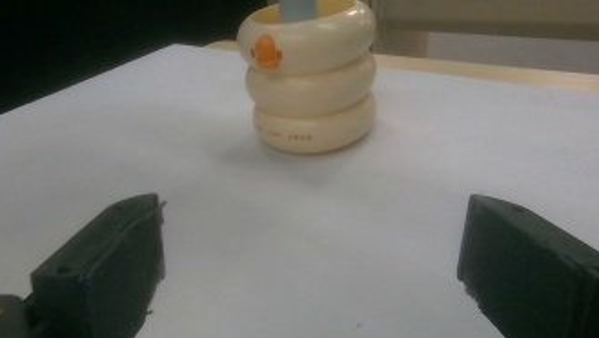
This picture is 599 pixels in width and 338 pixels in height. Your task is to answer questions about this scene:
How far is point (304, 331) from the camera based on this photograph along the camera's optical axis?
18.5 cm

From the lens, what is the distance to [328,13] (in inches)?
12.94

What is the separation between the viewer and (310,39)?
265 mm

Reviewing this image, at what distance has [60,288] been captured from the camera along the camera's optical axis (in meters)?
0.061

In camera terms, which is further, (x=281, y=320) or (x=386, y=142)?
(x=386, y=142)

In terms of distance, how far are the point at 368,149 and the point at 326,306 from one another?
0.151 meters

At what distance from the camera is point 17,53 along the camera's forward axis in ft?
1.985

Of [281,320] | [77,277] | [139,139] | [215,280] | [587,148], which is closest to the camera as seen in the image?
[77,277]

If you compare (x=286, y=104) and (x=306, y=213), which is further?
(x=286, y=104)

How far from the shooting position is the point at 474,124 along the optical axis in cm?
32.9

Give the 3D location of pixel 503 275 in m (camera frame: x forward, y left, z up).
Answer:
(0.082, -0.041, -0.022)

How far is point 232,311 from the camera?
0.648 feet

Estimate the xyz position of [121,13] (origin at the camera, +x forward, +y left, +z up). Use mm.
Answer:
(741, 337, 294)

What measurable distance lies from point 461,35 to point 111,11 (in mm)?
1327

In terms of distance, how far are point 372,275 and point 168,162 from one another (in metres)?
0.202

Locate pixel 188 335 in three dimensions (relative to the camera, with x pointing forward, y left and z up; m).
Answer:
(0.188, 0.055, -0.082)

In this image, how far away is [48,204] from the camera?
29.6 centimetres

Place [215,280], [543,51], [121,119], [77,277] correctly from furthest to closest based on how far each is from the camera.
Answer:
[543,51] > [121,119] > [215,280] > [77,277]

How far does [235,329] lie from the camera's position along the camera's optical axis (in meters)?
0.189

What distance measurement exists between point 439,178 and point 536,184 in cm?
5.7

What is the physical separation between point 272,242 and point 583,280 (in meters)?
0.187

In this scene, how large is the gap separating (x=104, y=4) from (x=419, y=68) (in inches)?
22.43

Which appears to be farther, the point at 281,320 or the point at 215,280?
the point at 215,280
